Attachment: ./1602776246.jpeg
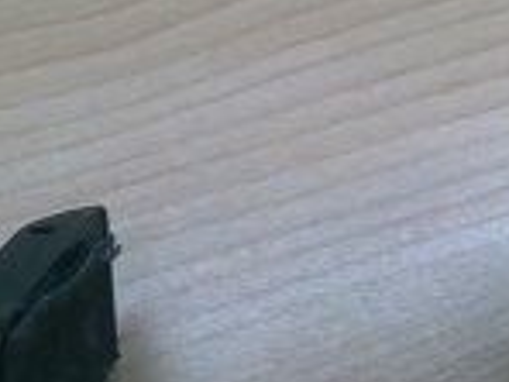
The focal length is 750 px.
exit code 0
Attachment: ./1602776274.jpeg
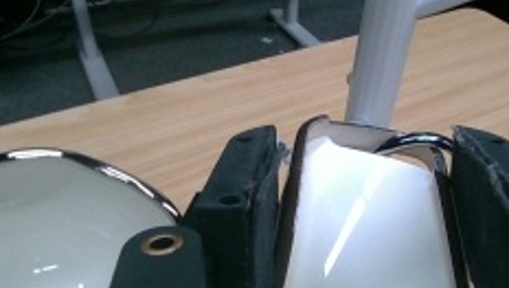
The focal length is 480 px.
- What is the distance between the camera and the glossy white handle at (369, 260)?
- 7.8 centimeters
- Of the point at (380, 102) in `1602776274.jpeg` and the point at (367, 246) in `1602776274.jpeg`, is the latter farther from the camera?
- no
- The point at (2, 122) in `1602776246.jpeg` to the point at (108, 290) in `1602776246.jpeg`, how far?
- 5.3 centimeters
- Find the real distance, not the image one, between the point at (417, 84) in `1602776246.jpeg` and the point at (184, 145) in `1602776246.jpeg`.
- 4.3 centimeters
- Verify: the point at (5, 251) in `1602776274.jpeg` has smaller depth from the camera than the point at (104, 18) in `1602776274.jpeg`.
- yes
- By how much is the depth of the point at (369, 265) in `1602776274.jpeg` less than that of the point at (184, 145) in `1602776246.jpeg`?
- 4.8 centimeters
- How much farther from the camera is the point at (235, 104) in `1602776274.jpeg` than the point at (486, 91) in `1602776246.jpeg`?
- 30.7 centimeters
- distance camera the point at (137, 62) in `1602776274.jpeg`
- 168.5 centimeters
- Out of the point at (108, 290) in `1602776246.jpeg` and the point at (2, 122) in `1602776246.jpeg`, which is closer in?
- the point at (108, 290) in `1602776246.jpeg`
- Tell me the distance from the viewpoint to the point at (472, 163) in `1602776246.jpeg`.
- 12.4 centimeters
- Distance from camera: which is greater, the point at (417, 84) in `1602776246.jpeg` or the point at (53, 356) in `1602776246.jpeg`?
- the point at (417, 84) in `1602776246.jpeg`
